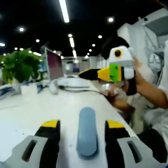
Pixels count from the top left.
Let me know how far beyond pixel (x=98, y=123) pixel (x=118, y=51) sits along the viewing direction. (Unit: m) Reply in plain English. Relative to pixel (x=98, y=123), pixel (x=118, y=51) is further back by 0.056 m.
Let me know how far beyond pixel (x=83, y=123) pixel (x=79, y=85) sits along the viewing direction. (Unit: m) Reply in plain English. Relative to pixel (x=83, y=123), pixel (x=79, y=85) is further back by 0.365 m.
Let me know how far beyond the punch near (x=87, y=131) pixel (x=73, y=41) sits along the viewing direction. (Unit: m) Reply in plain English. Relative to the punch near (x=87, y=131), pixel (x=73, y=41) is further back by 4.060 m.
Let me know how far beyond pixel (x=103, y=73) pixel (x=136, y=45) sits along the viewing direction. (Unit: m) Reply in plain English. Relative to pixel (x=103, y=73), pixel (x=136, y=45) is further back by 1.549 m.
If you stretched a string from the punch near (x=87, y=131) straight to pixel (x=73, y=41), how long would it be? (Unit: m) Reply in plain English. The straight-line distance between the punch near (x=87, y=131) and pixel (x=73, y=41) is 4.938 m.
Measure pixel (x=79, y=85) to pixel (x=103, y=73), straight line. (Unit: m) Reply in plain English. The distance separating pixel (x=79, y=85) and pixel (x=103, y=73) is roughly 0.323 m.
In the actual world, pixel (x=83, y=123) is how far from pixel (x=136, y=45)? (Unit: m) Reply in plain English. Straight-line distance, pixel (x=83, y=123) to pixel (x=136, y=45): 2.615 m.
